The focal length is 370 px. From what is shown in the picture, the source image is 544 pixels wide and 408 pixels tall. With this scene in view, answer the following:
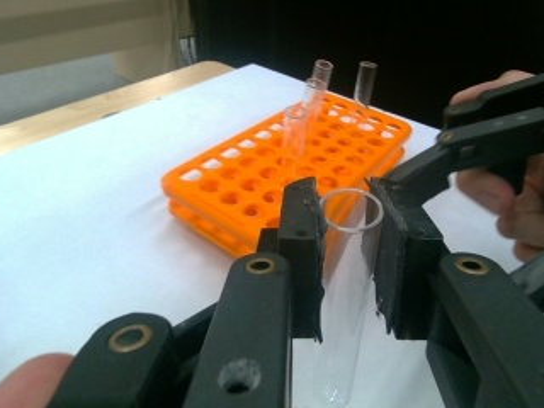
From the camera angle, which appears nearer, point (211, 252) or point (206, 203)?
point (206, 203)

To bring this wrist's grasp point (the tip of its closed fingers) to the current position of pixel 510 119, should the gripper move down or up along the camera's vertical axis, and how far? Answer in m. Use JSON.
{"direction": "up", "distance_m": 0.040}

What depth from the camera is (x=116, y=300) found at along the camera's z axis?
0.266 metres

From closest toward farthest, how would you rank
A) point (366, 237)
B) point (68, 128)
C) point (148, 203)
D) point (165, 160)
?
point (366, 237), point (148, 203), point (165, 160), point (68, 128)

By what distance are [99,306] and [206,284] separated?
72 millimetres

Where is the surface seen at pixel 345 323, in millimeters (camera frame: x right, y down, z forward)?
(21, 34, 103)

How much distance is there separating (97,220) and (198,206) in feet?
0.348

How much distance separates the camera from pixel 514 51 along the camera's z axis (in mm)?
841

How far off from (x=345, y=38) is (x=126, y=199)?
3.344 ft

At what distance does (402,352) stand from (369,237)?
0.186 m

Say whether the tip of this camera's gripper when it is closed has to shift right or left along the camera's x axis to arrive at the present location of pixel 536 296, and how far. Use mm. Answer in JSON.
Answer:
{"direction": "right", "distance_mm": 63}

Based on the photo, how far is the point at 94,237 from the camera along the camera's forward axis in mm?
312

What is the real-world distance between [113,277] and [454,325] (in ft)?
0.870

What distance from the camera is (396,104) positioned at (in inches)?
43.88

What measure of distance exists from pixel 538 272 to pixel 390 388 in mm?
143

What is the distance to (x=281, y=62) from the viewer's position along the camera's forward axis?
4.552 feet

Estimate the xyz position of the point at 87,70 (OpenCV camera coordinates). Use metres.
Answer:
(-1.073, -0.783, 2.256)

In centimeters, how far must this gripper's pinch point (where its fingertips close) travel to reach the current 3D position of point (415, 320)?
4.0

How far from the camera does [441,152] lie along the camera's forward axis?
162mm

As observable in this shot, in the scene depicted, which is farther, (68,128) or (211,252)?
(68,128)

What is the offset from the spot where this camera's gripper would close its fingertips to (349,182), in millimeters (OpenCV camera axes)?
(44, -20, 191)

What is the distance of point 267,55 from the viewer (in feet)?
4.666

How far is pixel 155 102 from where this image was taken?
50.0cm

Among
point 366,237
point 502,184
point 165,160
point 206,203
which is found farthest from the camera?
point 165,160

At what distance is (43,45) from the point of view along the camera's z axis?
143.2 centimetres

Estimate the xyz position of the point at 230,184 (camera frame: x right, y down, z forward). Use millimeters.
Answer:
(-32, -15, 293)

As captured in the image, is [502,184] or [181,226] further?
[181,226]
